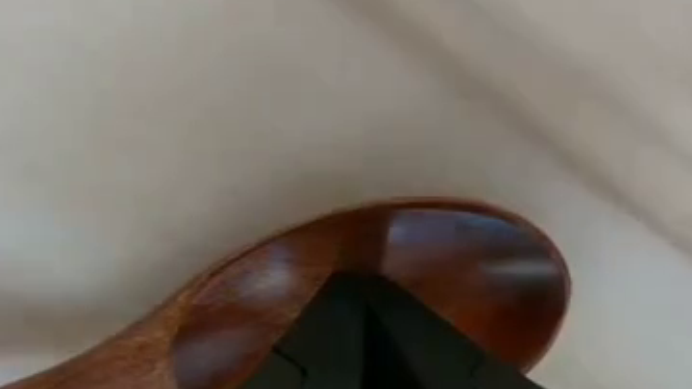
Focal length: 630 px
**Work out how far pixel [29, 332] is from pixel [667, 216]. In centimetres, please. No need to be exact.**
Close to 11 centimetres.

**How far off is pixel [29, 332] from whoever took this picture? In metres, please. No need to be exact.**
I'd estimate 0.11 metres.

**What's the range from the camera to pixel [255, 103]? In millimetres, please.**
It's roughly 99 millimetres from the lens.

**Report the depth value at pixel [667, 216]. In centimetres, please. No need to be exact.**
11 centimetres, roughly.

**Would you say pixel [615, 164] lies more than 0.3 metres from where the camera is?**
no

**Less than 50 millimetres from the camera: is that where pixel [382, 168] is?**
no

